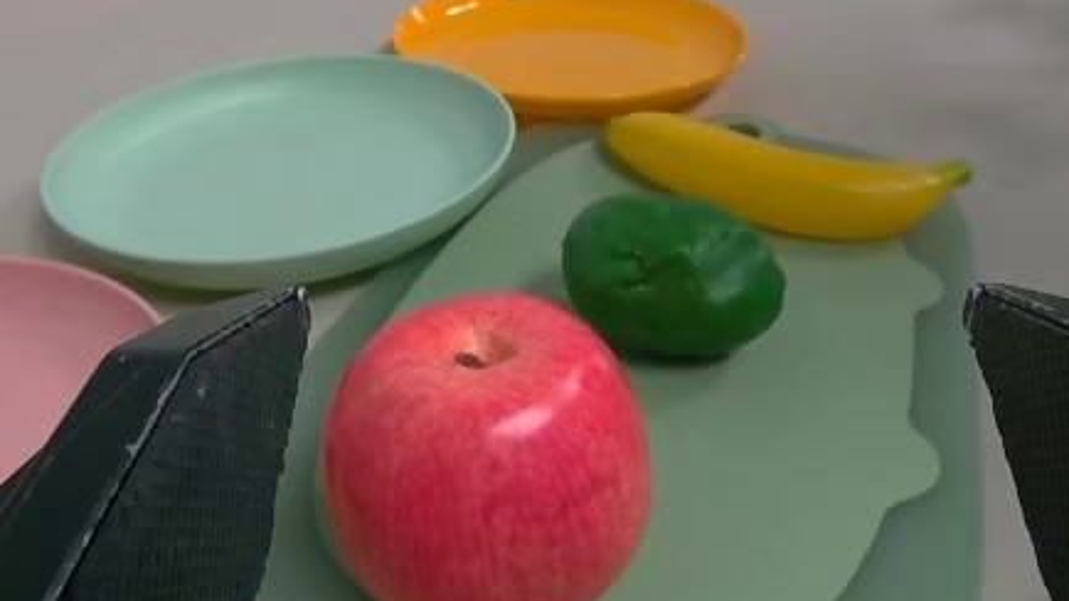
Prompt: Find the true width of the green fruit located at (676, 279). Round it.
Response: Just about 5 cm.

Prompt: What's the end-to-end length of the green fruit located at (676, 279)? Round it.
Response: 7 cm.

Prompt: distance the apple located at (484, 447) and the yellow banana located at (794, 193)
Round it.
Response: I'd say 22 cm.

Prompt: Please report the distance between the lens and the orange-yellow plate located at (577, 48). Round it.
Response: The depth is 56 cm.

